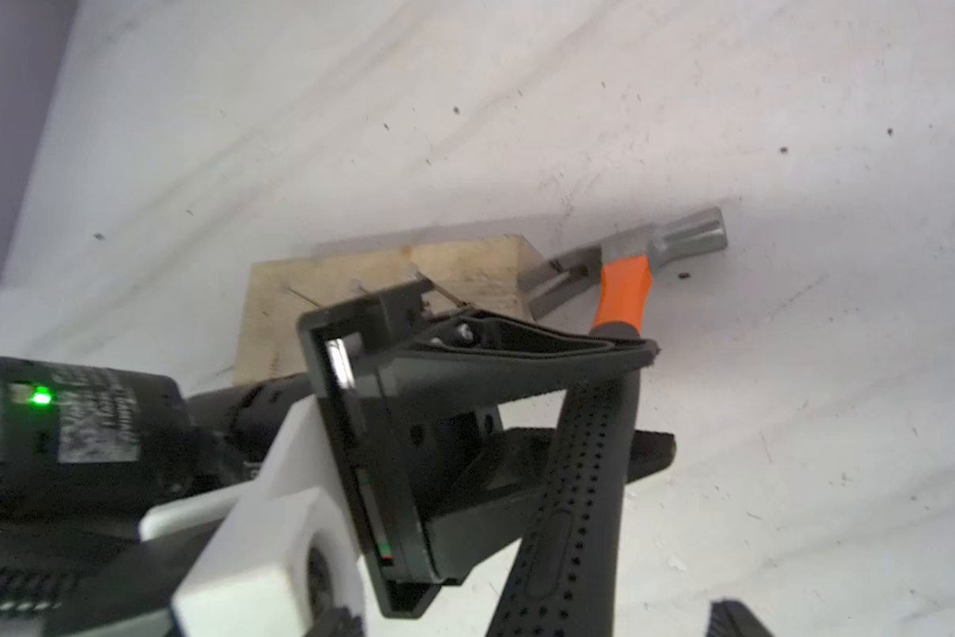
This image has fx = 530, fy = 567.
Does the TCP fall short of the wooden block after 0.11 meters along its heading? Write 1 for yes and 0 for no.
1
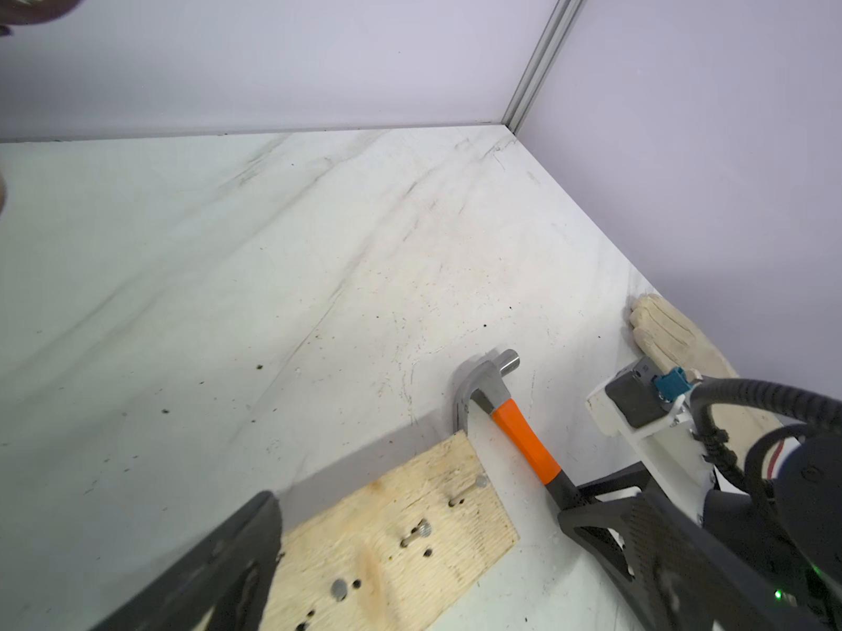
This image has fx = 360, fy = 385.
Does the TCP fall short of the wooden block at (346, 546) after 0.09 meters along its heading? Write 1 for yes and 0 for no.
0
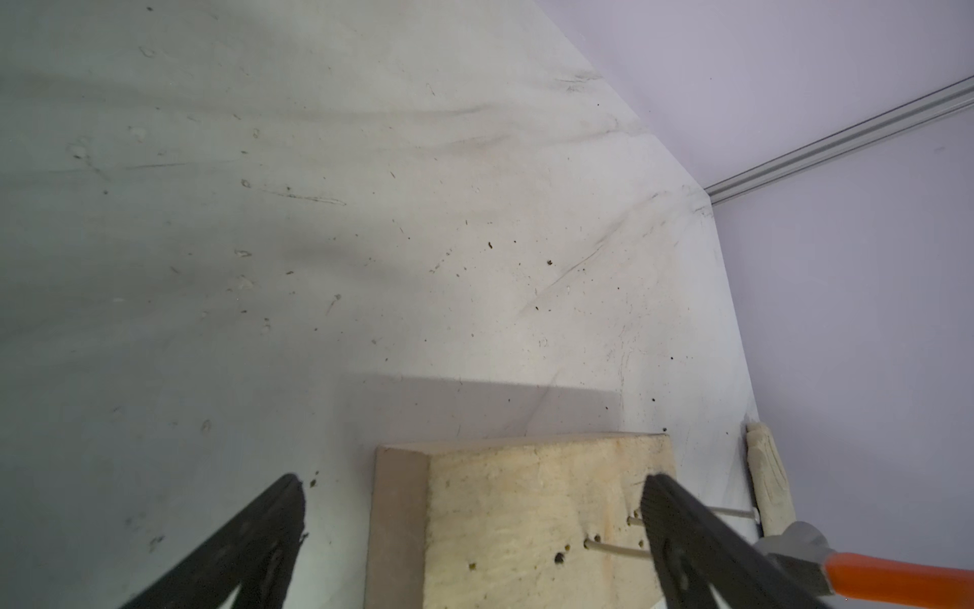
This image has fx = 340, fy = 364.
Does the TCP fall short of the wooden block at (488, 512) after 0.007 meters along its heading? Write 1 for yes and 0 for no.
1
